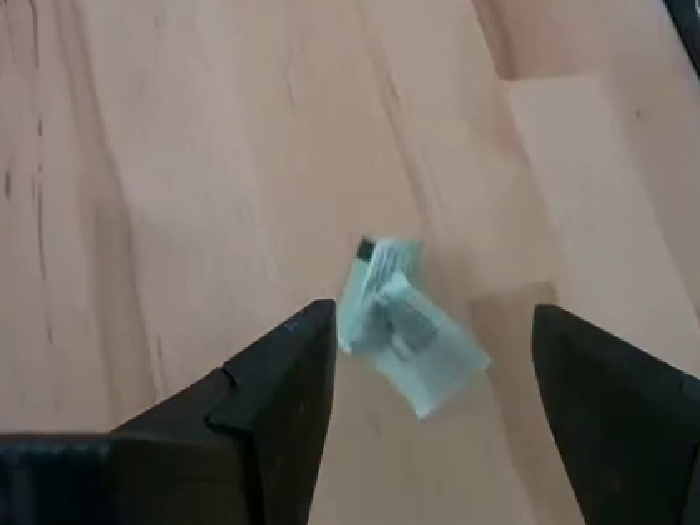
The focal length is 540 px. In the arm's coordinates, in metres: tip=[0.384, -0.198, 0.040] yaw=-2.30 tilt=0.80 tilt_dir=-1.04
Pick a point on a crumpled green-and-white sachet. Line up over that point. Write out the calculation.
Crumpled green-and-white sachet: at (403, 329)
Spot straight below the gripper: (387, 365)
Gap right in the image ≈ 0.004 m
Gap up in the image ≈ 0.010 m
Image right, in the arm's axes = (cos(yaw), sin(yaw)) = (cos(-2.30), sin(-2.30)) = (-0.666, -0.746)
Image up, in the arm's axes = (-sin(yaw), cos(yaw)) = (0.746, -0.666)
Move = gap right · image right + gap up · image up = 0.004 · (-0.666, -0.746) + 0.010 · (0.746, -0.666) = (0.005, -0.010) m
Goal = tip + move = (0.384, -0.198) + (0.005, -0.010) = (0.389, -0.208) m
Distance to move = √(0.005² + (-0.010)²) = 0.011 m
Already lined up (within 0.02 m)? 0.011 < 0.02, so yes
